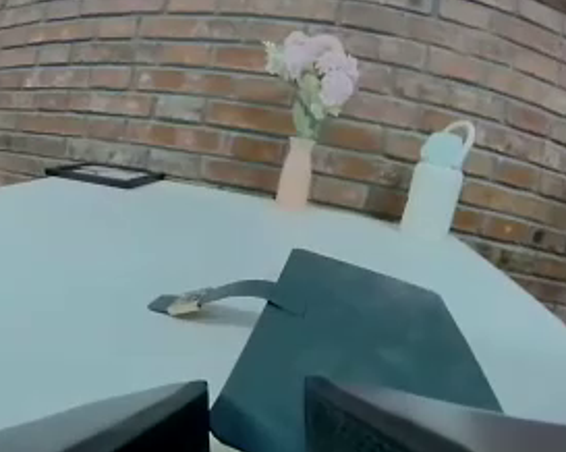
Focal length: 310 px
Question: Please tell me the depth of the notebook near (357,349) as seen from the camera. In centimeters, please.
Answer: 15.4 cm.

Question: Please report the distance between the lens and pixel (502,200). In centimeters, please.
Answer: 60.0 cm.

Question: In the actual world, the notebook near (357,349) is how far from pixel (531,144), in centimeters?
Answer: 68.1 cm.

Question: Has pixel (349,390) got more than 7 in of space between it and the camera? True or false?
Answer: False.

